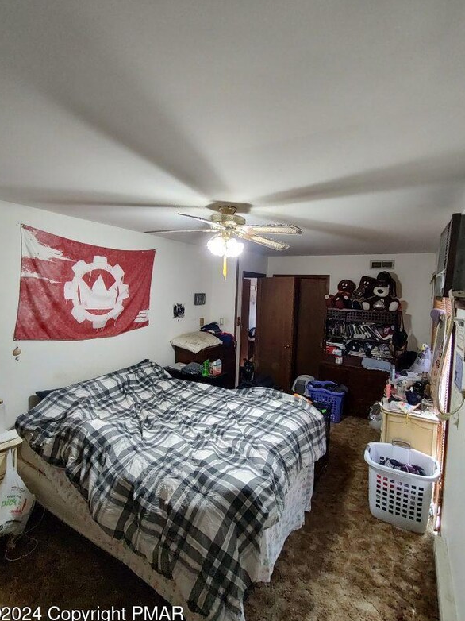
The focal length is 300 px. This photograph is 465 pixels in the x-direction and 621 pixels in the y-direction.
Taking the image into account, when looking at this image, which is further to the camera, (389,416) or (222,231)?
(389,416)

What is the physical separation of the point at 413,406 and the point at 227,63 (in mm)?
2756

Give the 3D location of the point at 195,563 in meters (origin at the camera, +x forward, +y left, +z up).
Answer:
(1.41, 0.17, -1.17)

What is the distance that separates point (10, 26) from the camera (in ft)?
2.28

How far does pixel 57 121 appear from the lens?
110cm

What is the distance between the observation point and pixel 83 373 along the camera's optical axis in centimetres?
291

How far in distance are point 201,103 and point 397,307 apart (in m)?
4.03

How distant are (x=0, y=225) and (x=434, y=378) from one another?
3365mm

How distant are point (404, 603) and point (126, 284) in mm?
3229

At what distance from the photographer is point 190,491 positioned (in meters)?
1.58

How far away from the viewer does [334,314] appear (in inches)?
180

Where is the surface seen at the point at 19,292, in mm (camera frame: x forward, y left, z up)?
(2380, 1683, 144)

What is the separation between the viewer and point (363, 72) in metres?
0.77

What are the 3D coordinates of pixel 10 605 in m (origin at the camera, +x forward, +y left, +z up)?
(1.65, 1.19, -1.58)

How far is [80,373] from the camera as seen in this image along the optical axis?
2.88 m

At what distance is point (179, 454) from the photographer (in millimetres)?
1953

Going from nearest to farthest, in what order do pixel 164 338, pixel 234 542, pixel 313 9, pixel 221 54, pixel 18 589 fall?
pixel 313 9 → pixel 221 54 → pixel 234 542 → pixel 18 589 → pixel 164 338

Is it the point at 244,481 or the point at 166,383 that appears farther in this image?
the point at 166,383

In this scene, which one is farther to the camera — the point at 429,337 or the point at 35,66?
the point at 429,337

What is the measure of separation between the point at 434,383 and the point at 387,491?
907mm

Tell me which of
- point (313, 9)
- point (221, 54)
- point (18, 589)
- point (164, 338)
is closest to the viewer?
point (313, 9)

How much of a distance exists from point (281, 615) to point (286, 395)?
147 centimetres

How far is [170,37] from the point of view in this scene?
27.6 inches
